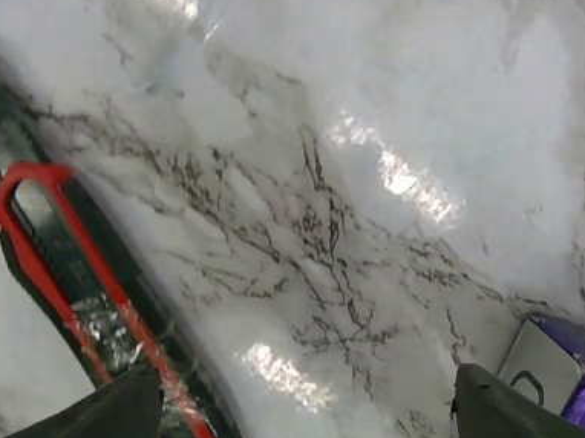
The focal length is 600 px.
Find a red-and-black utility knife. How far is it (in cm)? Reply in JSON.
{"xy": [66, 254], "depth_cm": 18.5}
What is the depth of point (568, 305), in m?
0.220
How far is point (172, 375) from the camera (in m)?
0.198
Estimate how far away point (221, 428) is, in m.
0.208
